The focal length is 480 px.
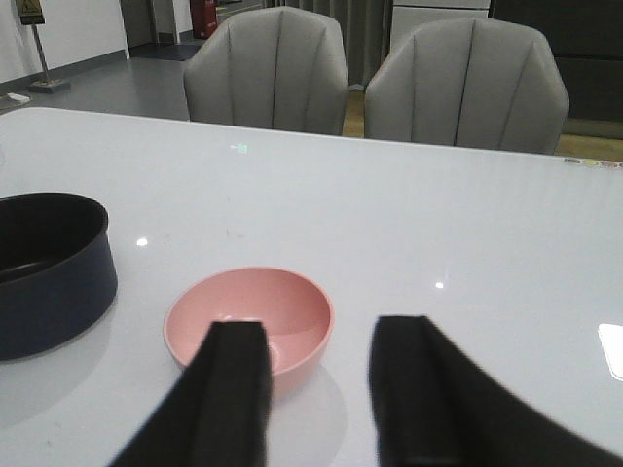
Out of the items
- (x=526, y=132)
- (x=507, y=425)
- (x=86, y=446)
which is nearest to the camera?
(x=507, y=425)

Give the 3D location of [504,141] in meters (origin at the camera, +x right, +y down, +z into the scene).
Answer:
(0.497, -0.204, 1.221)

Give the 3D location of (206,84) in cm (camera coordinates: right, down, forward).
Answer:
(-29.0, -39.5, 137.5)

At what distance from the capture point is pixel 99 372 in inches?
16.09

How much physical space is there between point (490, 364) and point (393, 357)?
0.364 m

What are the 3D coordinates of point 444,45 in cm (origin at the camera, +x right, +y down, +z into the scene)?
(34.9, -45.4, 123.8)

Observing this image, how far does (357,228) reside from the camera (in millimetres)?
621

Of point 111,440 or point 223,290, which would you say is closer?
point 111,440

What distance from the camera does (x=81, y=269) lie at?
1.376 feet

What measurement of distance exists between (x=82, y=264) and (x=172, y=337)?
4.57 inches

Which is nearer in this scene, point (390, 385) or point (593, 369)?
point (390, 385)

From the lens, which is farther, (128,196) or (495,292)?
(128,196)

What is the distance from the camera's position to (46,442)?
35.1 cm

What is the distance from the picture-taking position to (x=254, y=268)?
1.460 feet

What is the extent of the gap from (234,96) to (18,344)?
112.4 cm

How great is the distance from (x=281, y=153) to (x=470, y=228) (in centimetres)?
36.6

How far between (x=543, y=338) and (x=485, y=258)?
0.431ft

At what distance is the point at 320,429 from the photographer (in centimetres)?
36.1

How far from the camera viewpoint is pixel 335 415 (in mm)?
372

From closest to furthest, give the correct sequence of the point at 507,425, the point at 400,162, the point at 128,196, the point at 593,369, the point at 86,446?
the point at 507,425
the point at 86,446
the point at 593,369
the point at 128,196
the point at 400,162

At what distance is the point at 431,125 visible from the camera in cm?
128.8

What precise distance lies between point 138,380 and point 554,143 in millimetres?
1060

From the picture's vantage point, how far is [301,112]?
54.82 inches
